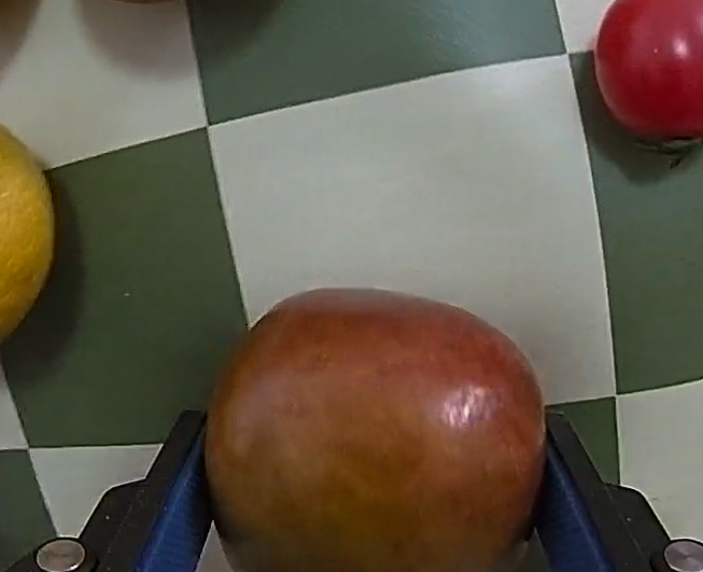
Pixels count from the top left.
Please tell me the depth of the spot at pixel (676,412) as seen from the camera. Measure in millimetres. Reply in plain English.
Somewhere near 132 mm.
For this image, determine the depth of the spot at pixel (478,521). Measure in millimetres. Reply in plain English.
91 mm or so.
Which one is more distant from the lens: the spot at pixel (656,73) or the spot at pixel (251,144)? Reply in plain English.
The farther one is the spot at pixel (251,144).
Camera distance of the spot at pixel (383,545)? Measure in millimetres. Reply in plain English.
Close to 88 mm.
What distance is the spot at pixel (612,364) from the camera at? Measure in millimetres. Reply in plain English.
Around 133 mm.
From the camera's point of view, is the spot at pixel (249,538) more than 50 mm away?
yes
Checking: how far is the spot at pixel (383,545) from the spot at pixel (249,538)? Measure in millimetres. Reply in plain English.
That's roughly 22 mm.
